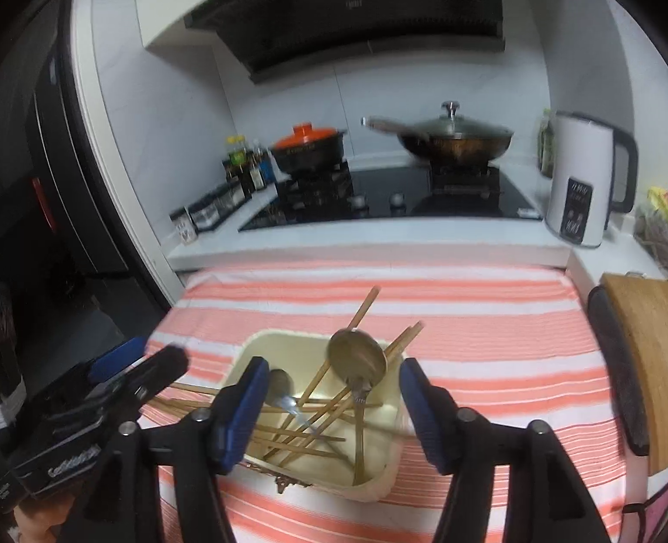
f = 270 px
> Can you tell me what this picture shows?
A gripper with blue-tipped fingers is held over a cream tub of spoons and chopsticks on a striped cloth, with a kitchen stove and cookware behind it.
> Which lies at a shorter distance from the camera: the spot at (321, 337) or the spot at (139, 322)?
The spot at (321, 337).
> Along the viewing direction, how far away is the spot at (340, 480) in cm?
22.2 cm.
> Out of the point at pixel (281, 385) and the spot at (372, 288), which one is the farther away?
The spot at (372, 288).
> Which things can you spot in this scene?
Gripper, tub, spoons, chopsticks, striped cloth, pot, lidded pan, stove, range hood, kettle, bottles, wooden board
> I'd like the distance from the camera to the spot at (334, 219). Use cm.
60.5 cm.
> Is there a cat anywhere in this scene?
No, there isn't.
